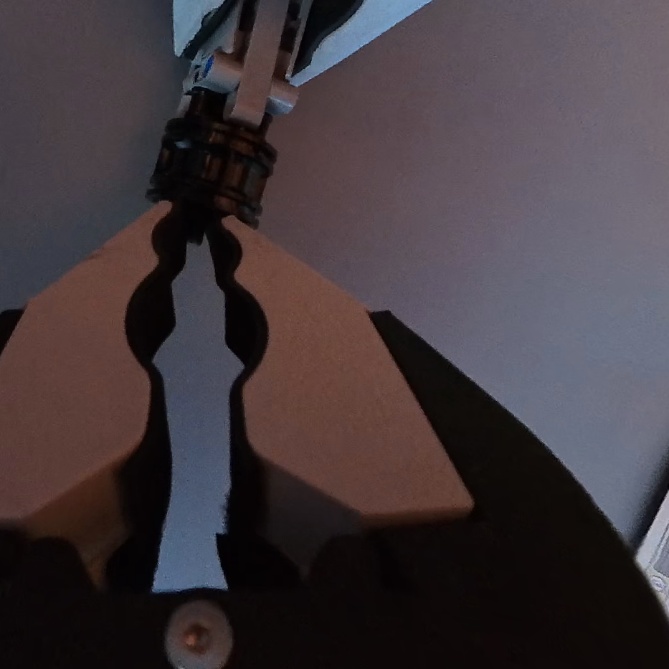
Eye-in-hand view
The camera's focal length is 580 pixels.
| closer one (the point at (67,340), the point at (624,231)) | the point at (67,340) |
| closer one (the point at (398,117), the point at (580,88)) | the point at (398,117) |
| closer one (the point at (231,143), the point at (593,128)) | the point at (231,143) |
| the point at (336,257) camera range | 0.191 m |
